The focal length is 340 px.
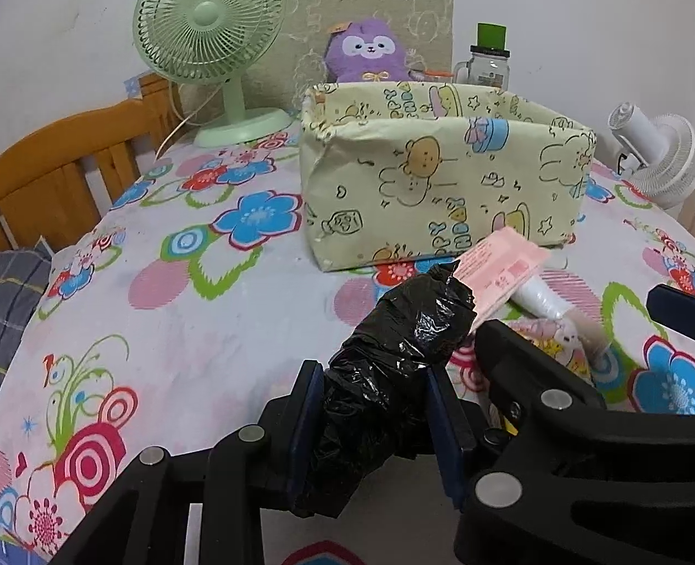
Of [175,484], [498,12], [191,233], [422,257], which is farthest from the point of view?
[498,12]

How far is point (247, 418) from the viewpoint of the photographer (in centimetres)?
14.7

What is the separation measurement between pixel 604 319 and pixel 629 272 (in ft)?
0.25

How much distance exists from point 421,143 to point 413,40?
56.2 centimetres

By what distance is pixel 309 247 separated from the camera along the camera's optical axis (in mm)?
247

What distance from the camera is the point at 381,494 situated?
0.12 metres

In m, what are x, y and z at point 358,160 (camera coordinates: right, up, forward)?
(0.005, 0.063, 0.168)

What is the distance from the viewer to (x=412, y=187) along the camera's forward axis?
0.18 meters

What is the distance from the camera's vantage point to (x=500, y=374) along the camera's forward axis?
7.9cm

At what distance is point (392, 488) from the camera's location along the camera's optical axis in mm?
119

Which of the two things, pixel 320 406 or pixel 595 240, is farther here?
pixel 595 240

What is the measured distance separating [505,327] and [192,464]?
0.10m

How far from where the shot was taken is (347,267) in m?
0.22

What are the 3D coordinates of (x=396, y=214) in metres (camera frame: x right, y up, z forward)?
(0.029, 0.040, 0.195)

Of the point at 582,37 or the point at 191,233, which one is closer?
the point at 191,233

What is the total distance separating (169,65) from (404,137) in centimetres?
40.5

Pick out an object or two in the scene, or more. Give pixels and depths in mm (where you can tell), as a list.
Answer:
- crumpled black plastic roll (412, 333): 120 mm
- green lid (492, 37): 426 mm
- purple plush (364, 49): 470 mm
- green fan (210, 14): 302 mm
- wooden chair (48, 179)
- floral-cloth table (191, 316): 201 mm

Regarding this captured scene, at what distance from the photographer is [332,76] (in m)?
0.52
